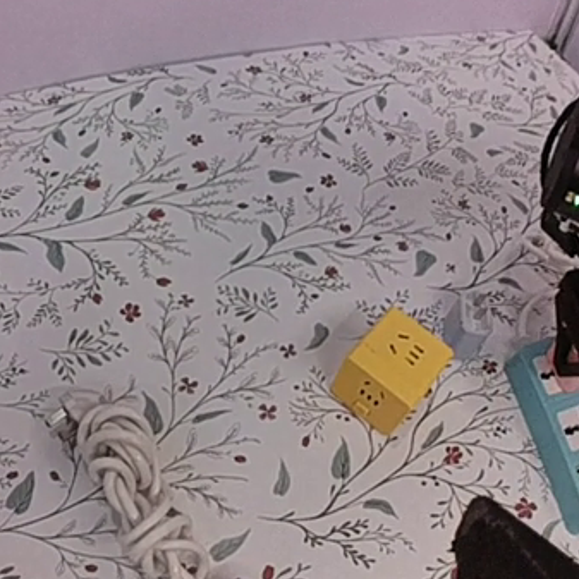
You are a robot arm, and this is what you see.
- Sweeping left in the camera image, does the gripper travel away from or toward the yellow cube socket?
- away from
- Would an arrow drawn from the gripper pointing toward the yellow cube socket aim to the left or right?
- right
